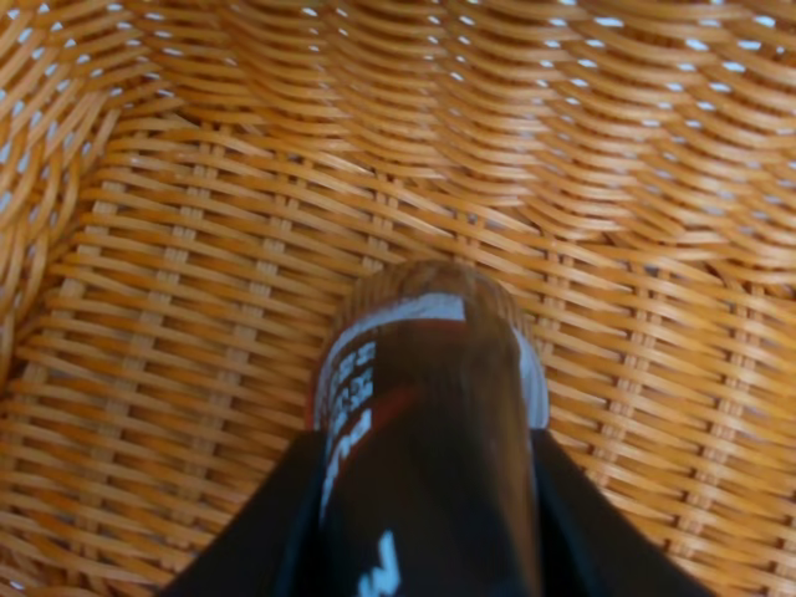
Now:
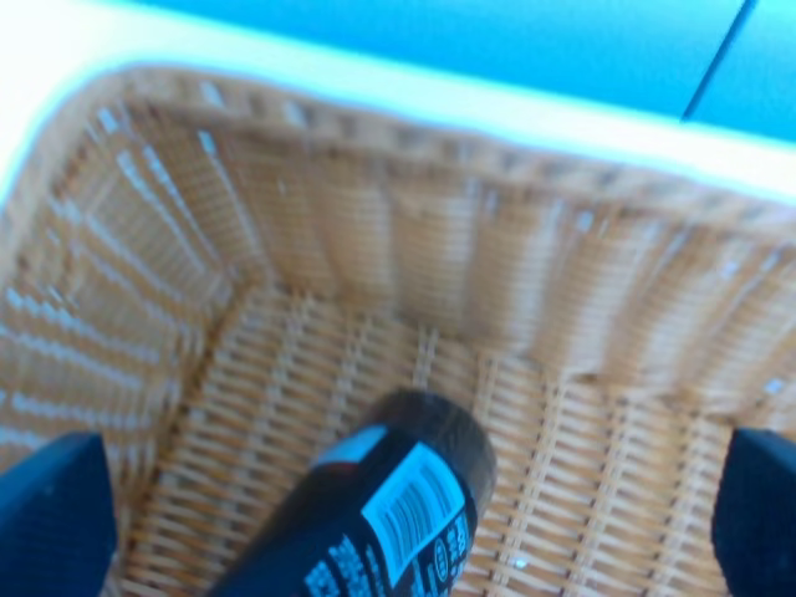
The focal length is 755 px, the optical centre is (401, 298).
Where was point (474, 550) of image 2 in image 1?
hidden
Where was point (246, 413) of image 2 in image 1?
[141, 285]
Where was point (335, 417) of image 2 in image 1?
[262, 292]
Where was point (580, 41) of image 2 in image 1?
out of view
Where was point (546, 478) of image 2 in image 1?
[544, 371]
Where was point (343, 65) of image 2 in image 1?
out of view
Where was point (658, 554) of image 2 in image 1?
[689, 469]
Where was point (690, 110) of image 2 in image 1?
out of view
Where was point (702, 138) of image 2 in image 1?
out of view
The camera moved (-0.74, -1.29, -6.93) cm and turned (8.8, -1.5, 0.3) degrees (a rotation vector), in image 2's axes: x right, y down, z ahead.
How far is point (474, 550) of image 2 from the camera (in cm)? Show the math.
Same point in image 1: hidden, so can't triangulate
Depth: about 24.1 cm
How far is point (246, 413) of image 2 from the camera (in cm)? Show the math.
Same point in image 1: (141, 285)
Lens distortion: small
Corrected for the turn = (141, 285) rotated by (-8.8, 1.5, -0.3) degrees = (161, 403)
Shift in x = 161 - 246 = -85 px
Pixels from centre = 161 - 401 = -240 px
Depth = (focal length * move right - pixels from centre * move ahead) / shift = (755 * (-0.74) - (-240) * (-6.93)) / (-85) = (-558.7 - 1663.2) / (-85) = -2221.9 / (-85) = 26.1 cm
